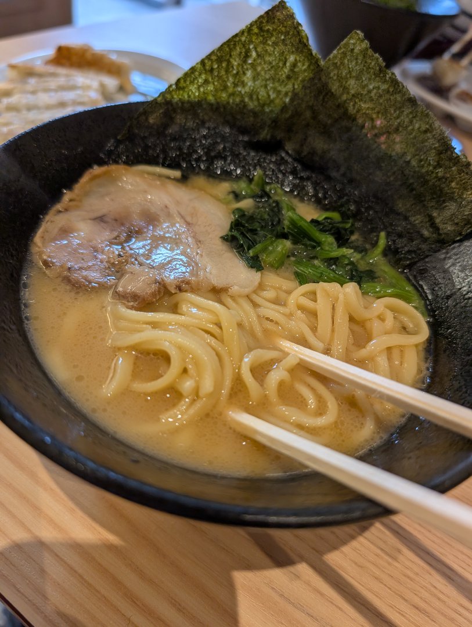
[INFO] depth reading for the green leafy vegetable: 269 millimetres.
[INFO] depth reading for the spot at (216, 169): 295 millimetres.
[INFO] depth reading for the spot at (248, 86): 280 millimetres.
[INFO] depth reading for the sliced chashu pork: 256 millimetres.
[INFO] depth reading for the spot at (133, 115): 271 millimetres.
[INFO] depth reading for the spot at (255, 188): 290 millimetres.
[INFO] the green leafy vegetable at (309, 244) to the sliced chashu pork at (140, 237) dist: 66 millimetres.
